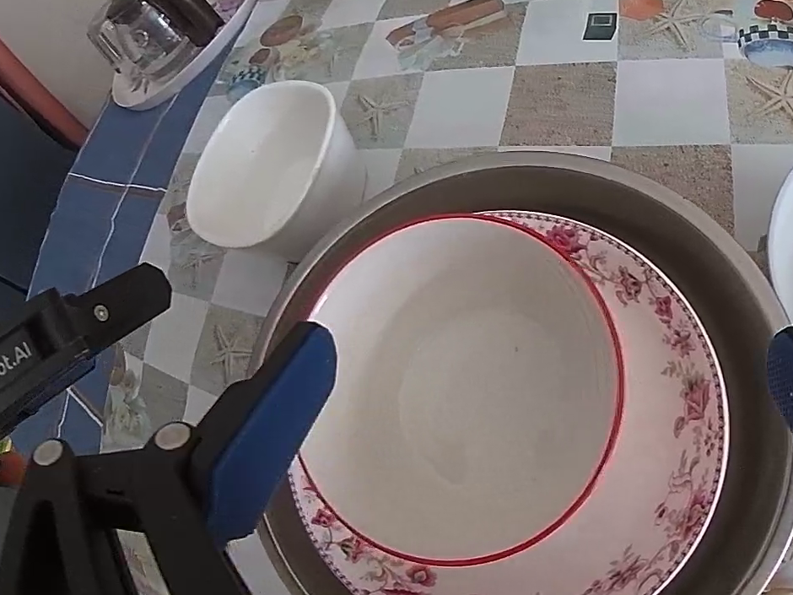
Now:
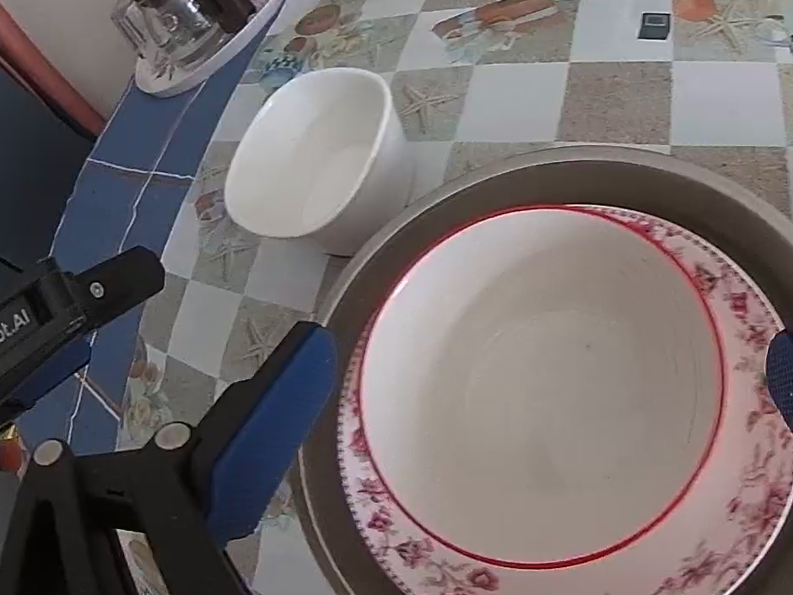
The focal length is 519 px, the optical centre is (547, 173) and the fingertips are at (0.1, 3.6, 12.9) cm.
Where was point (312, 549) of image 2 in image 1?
[265, 545]
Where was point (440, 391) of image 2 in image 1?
[374, 394]
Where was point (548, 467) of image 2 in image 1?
[477, 468]
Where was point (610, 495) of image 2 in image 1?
[536, 497]
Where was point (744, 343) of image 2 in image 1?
[670, 348]
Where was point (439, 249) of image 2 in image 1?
[360, 260]
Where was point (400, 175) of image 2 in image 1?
[349, 184]
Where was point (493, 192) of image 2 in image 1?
[423, 200]
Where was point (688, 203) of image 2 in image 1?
[617, 207]
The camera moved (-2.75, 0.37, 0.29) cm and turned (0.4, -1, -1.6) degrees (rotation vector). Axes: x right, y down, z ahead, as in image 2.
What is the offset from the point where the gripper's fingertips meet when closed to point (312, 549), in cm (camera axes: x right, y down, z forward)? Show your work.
Same point in image 1: (265, 545)
Lens distortion: too large to triangulate
Estimated depth ~ 15.3 cm
Right of the camera ~ -9.5 cm
Down from the camera ~ 15.2 cm
Offset = (right, down, depth) - fingertips = (-9.5, 15.2, 15.3) - (0.1, 3.6, 12.9) = (-9.6, 11.6, 2.4) cm
Would the fingertips close on that exact spot? no
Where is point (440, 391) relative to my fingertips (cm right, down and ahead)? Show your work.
Same point in image 1: (374, 394)
Lens distortion: too large to triangulate
Estimated depth ~ 19.0 cm
Right of the camera ~ -4.2 cm
Down from the camera ~ 8.6 cm
Offset = (right, down, depth) - fingertips = (-4.2, 8.6, 19.0) - (0.1, 3.6, 12.9) = (-4.3, 5.0, 6.1) cm
Would the fingertips close on that exact spot? no
